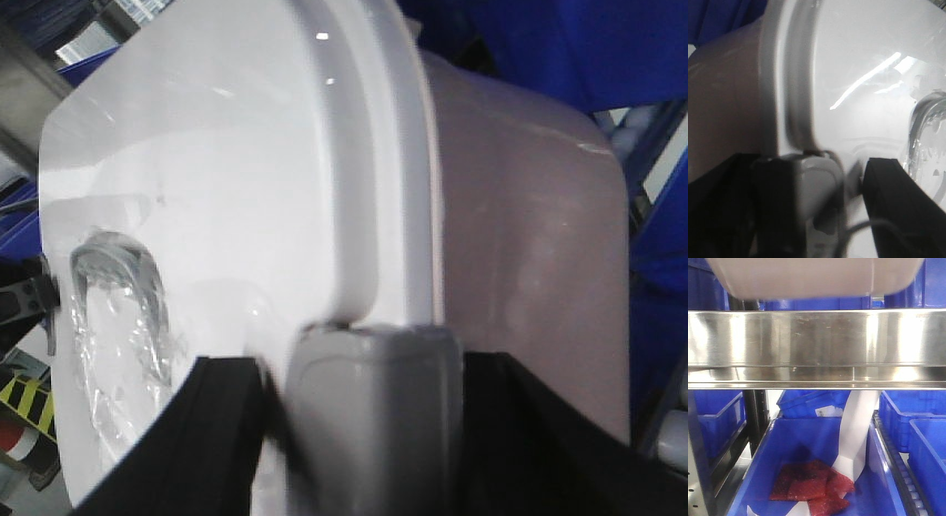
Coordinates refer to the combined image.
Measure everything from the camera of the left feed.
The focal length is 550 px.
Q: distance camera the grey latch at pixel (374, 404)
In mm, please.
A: 88 mm.
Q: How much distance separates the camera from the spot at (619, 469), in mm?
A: 73 mm.
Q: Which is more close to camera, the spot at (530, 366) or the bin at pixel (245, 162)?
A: The bin at pixel (245, 162).
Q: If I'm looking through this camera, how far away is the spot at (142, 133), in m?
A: 0.171 m.
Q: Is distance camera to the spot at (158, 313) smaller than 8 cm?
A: No.
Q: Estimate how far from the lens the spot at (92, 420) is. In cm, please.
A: 24.0 cm.
